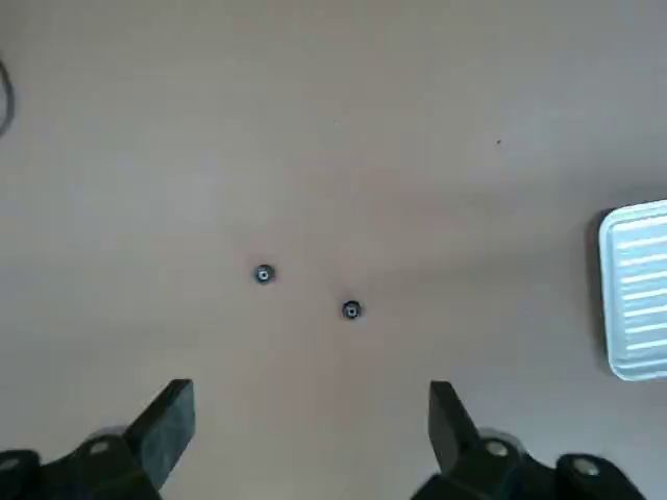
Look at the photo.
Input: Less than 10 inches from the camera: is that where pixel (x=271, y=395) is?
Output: Nope.
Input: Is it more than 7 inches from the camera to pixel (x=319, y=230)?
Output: Yep.
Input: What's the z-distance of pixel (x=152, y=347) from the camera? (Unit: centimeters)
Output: 47.1 centimeters.
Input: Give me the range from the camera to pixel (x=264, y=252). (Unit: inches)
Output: 17.7 inches.
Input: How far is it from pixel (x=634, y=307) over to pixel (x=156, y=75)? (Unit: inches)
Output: 22.9 inches.
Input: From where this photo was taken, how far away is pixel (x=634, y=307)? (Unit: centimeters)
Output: 45.0 centimeters.
